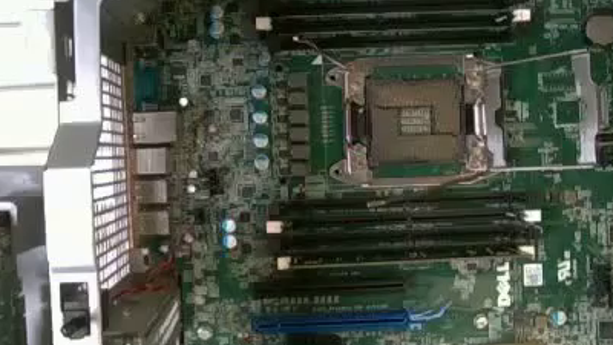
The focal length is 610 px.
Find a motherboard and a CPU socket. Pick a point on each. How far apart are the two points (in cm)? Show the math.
Motherboard: at (399, 160), depth ≈ 35.4 cm
CPU socket: at (419, 114), depth ≈ 35.4 cm
Gap in the image plane ≈ 3.0 cm
Depth gap = 35.4 - 35.4 = 0.0 cm
Straight-line distance = √(gap in the image plane² + depth gap²) = √(3.0² + 0.0²) = 3.0 cm
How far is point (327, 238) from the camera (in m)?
0.354
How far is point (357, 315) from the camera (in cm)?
35.8
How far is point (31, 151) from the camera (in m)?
0.375
